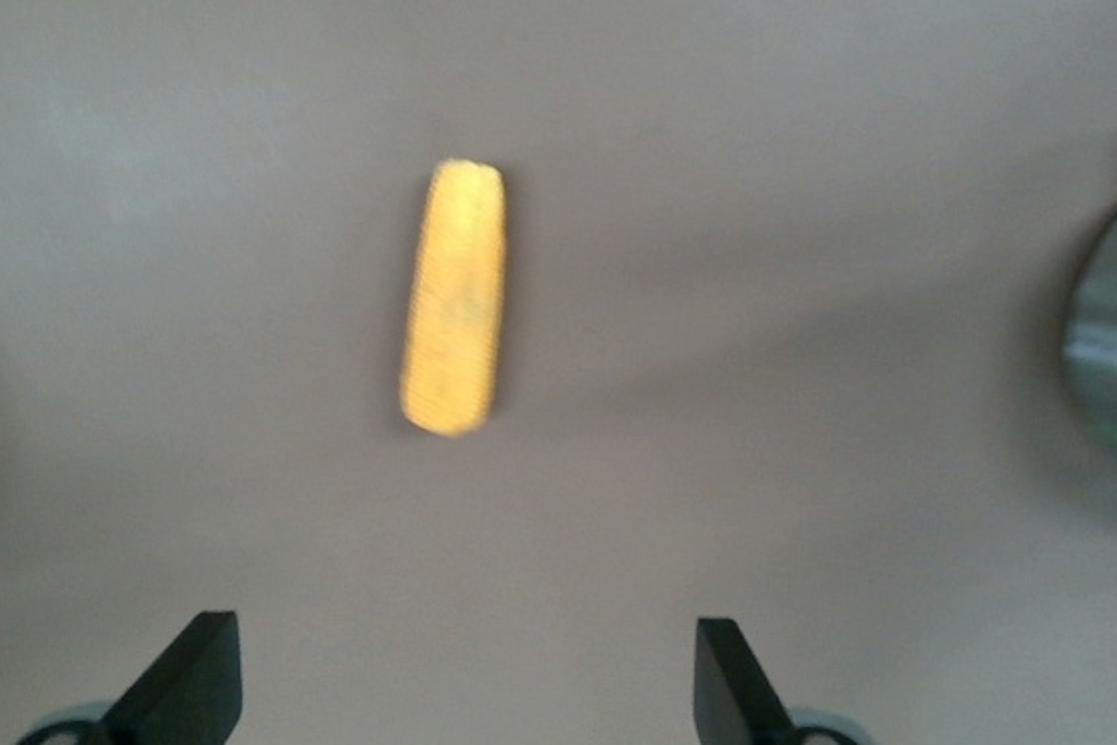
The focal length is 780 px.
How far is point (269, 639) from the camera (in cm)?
51.7
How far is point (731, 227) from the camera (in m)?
0.475
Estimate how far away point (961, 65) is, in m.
0.461
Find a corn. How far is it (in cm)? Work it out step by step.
Position in the image: (455, 295)
Opposite edges: (441, 435), (473, 163)
Span in pixels = √((473 - 441)² + (435 - 163)²) = 274 px
Actual span ≈ 15.5 cm
Distance from the camera = focal length · actual span / span in pixels = 780 · 15.5 / 274 = 44.1 cm
